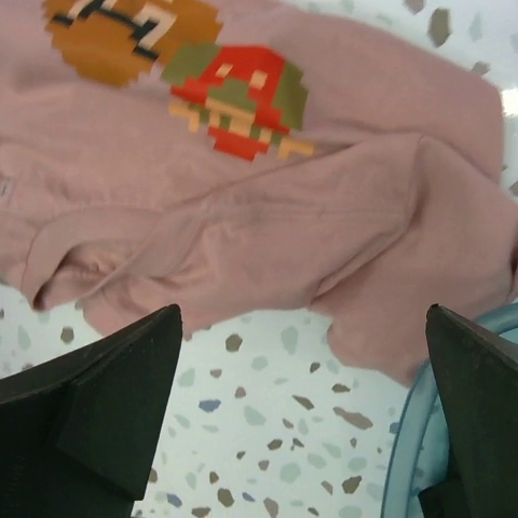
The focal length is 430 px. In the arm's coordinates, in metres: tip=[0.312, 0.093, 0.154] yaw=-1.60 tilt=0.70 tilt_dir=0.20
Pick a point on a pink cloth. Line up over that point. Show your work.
Pink cloth: at (99, 199)
Where the gripper would land: (338, 261)
Error right in the picture ≈ -0.166 m
Error up in the picture ≈ 0.035 m
Picture right, in the arm's axes = (cos(yaw), sin(yaw)) = (cos(-1.60), sin(-1.60)) = (-0.029, -1.000)
Picture up, in the arm's axes = (-sin(yaw), cos(yaw)) = (1.000, -0.029)
Move = error right × picture right + error up × picture up = -0.166 × (-0.029, -1.000) + 0.035 × (1.000, -0.029) = (0.040, 0.165) m
Goal = tip + move = (0.312, 0.093) + (0.040, 0.165) = (0.352, 0.258) m
Distance to move = √(0.040² + 0.165²) = 0.170 m
Lined up to begin with (within 0.02 m)? 0.170 ≥ 0.02, so no
